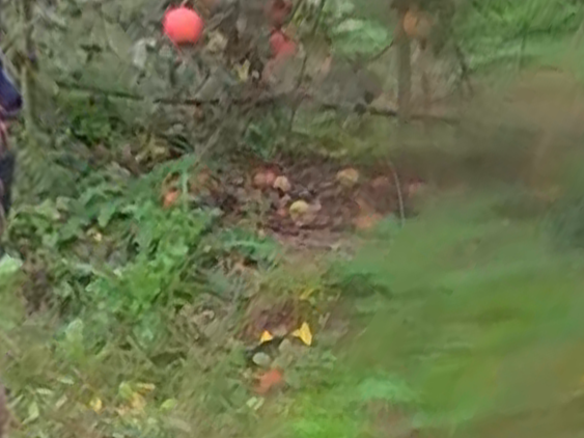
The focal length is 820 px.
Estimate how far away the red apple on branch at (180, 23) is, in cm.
145.5
